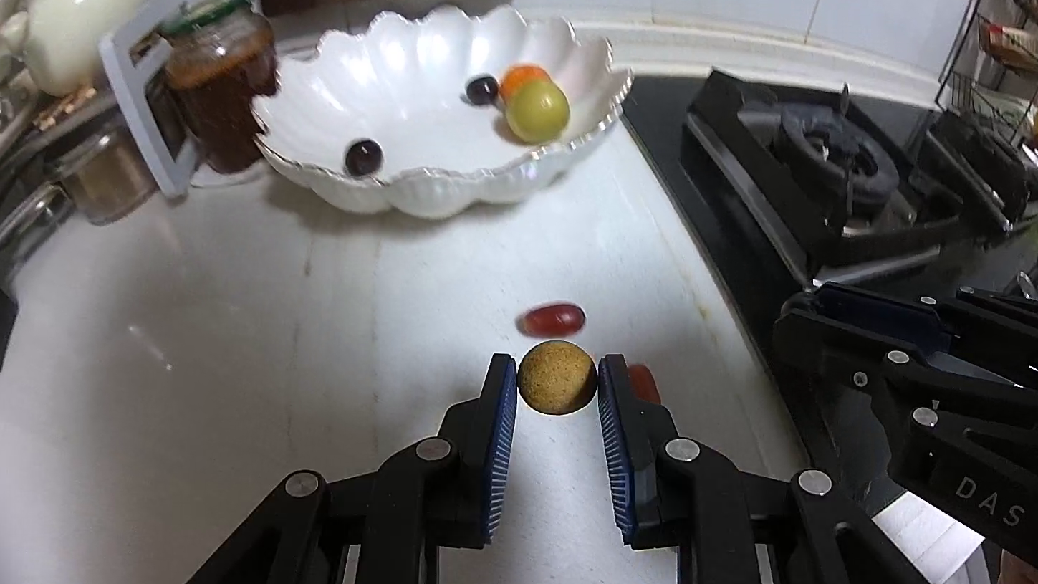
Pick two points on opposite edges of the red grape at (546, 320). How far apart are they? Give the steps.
Actual span ≈ 3.7 cm
Edges: (516, 322), (586, 319)
Span in pixels = sqrt((586 - 516)^2 + (322 - 319)^2) = 70 px
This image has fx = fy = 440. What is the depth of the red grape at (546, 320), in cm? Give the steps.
Distance = focal length * actual span / span in pixels = 440 * 3.7 / 70 = 23.3 cm
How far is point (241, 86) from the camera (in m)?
0.26
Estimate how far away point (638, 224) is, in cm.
29.6
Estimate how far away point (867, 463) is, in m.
0.18
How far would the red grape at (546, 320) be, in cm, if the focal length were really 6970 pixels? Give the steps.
Distance = focal length * actual span / span in pixels = 6970 * 3.7 / 70 = 368.4 cm
